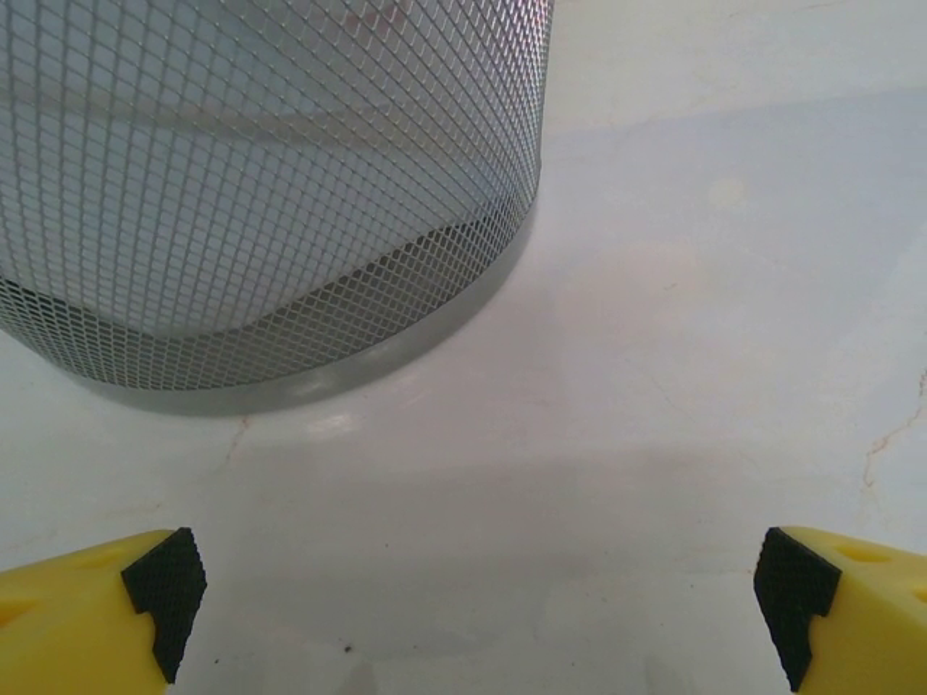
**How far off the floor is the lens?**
approx. 5.9 inches

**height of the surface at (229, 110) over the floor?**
approx. 3.8 inches

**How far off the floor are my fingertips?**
approx. 2.2 inches

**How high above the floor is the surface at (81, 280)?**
approx. 2.6 inches

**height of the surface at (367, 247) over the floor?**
approx. 1.7 inches

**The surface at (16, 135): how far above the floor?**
approx. 4.0 inches

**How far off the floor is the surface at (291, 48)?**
approx. 4.1 inches

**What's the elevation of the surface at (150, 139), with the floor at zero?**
approx. 3.8 inches

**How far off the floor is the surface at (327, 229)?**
approx. 2.2 inches

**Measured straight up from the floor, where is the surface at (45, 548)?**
approx. 0.0 inches

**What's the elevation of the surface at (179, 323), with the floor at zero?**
approx. 1.7 inches

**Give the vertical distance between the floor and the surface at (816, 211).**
approx. 0.0 inches

